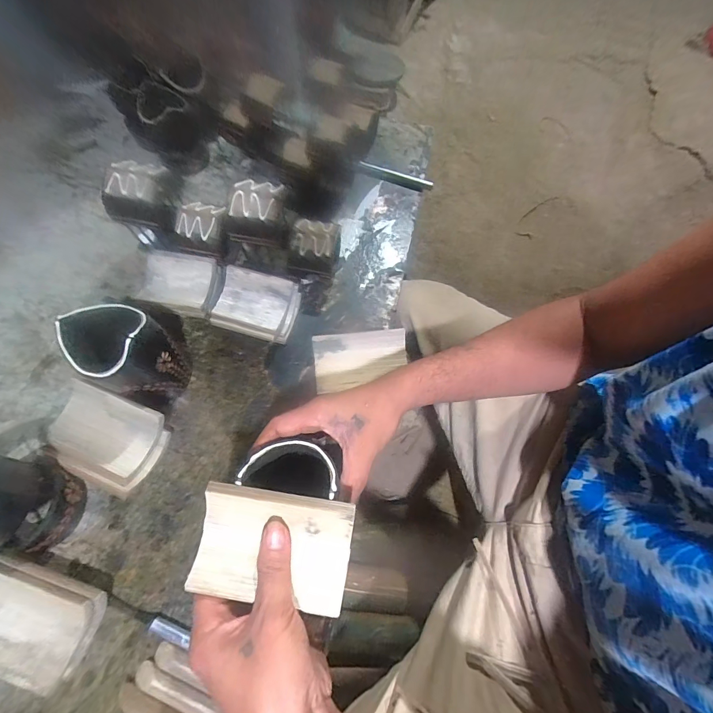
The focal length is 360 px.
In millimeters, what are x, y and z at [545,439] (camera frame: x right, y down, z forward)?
(234, 103, 450)

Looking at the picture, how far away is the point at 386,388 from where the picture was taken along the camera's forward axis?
1.125ft

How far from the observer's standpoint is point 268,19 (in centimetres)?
59.1

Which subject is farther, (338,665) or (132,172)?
(338,665)

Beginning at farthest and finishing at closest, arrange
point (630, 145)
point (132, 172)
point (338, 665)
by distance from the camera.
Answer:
1. point (630, 145)
2. point (338, 665)
3. point (132, 172)

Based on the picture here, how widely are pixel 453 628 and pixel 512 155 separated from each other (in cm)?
124.6

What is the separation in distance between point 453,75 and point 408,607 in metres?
1.444

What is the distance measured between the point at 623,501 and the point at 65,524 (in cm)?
52.6

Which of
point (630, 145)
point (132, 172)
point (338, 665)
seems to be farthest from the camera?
point (630, 145)

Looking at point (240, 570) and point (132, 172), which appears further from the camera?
point (132, 172)

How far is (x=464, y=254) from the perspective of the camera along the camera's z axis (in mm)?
1078

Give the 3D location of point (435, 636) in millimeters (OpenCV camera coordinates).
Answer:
(93, 332, 431)

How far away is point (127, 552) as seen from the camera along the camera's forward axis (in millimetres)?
378

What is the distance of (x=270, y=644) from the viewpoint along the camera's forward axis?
235 millimetres

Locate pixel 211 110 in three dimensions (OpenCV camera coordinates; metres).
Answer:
(-0.216, -0.368, 0.543)

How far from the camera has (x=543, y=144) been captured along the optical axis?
114.0cm

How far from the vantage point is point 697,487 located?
23.1 centimetres

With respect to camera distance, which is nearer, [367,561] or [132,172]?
[132,172]

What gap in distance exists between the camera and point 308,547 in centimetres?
28.0

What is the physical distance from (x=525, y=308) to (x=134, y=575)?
3.648 feet

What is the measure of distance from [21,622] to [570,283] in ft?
4.337

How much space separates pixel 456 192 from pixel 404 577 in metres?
1.033

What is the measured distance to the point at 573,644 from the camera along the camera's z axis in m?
0.360
